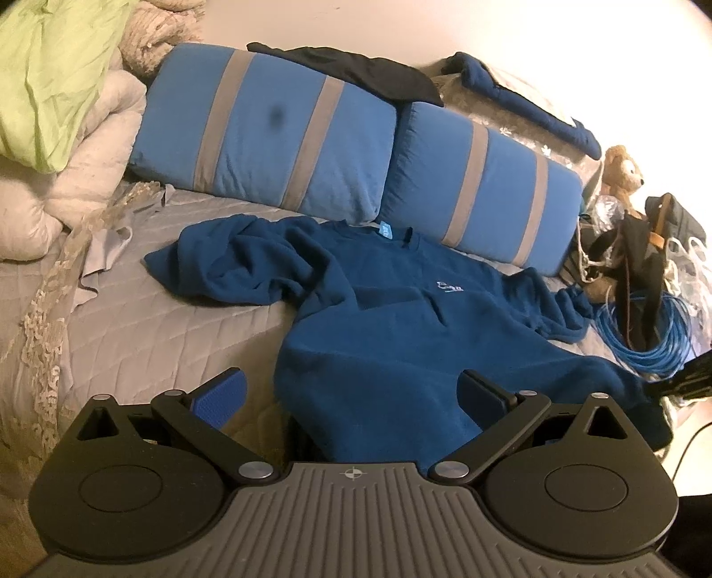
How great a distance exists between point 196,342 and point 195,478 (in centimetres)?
29.4

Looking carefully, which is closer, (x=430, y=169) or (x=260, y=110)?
(x=260, y=110)

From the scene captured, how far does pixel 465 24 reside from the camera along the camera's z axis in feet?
2.31

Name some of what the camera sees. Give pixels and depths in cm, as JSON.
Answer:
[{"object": "teddy bear", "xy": [623, 174], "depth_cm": 81.7}, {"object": "grey quilted bed", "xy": [147, 320], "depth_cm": 31.2}, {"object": "dark blue sweatshirt", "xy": [392, 320], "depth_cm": 40.8}]

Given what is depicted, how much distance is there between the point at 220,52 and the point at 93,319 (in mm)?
548

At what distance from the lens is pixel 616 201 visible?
0.75 m

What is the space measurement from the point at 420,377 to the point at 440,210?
56.0 cm

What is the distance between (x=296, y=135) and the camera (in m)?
0.57

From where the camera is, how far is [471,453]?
0.212ft

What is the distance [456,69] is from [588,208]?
563mm

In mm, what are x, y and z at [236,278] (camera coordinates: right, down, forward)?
(-143, -22, 386)

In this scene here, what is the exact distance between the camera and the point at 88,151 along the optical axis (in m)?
0.35

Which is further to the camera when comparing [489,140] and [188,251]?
[489,140]

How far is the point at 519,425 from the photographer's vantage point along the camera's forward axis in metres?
0.07

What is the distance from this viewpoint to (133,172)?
51.3 centimetres

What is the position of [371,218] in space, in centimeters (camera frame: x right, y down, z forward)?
(4.0, -16.5, 67.8)

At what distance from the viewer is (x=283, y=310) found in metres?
0.40

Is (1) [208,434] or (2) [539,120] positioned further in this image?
(2) [539,120]
